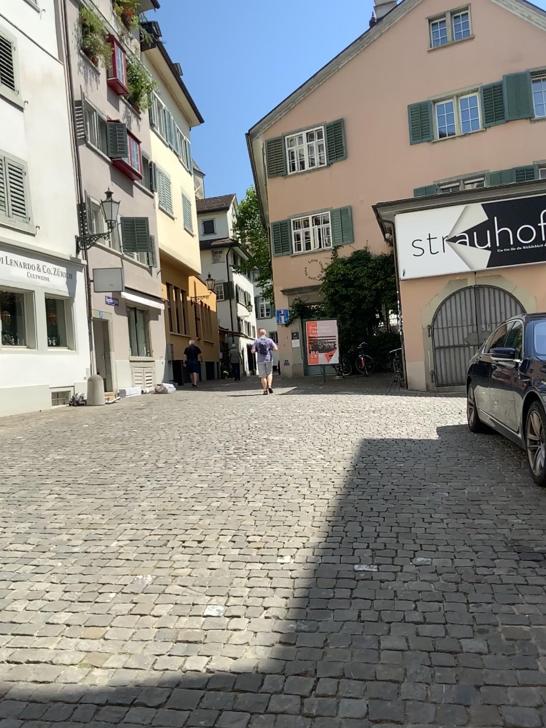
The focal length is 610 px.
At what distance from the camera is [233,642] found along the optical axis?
2.52 m

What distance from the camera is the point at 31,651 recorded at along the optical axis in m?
2.55

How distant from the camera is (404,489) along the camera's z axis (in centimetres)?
477

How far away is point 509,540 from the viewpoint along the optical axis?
3.55 meters

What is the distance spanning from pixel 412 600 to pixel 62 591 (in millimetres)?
1778

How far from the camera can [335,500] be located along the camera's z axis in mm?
4574

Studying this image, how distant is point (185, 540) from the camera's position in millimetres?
3814

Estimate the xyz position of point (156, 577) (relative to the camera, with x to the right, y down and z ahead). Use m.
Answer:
(-0.63, 1.15, 3.23)

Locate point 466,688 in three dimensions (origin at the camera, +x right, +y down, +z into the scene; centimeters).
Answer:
(68, 116, 215)

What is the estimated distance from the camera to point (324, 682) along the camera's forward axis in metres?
2.22

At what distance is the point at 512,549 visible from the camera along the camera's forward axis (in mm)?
3412

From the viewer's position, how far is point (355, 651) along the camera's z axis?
2.42 meters

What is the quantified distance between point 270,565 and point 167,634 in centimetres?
83

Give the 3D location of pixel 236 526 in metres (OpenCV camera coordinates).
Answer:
(-0.26, 1.10, 4.07)
